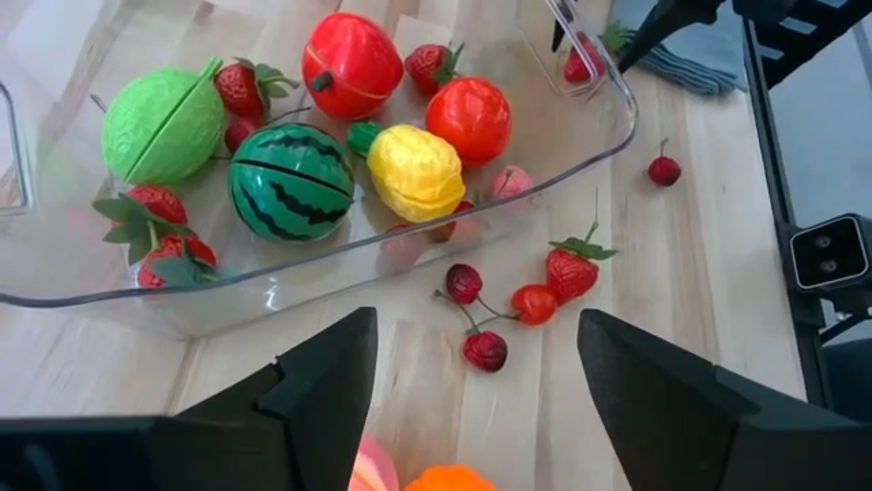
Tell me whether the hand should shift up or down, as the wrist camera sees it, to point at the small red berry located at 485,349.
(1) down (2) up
(1)
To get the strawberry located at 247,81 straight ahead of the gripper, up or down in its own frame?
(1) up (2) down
(1)
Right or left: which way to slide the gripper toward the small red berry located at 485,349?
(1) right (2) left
(1)
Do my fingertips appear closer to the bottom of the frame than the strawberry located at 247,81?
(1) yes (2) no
(1)
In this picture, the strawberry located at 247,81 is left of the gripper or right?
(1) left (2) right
(1)
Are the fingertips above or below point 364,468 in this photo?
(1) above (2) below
(1)
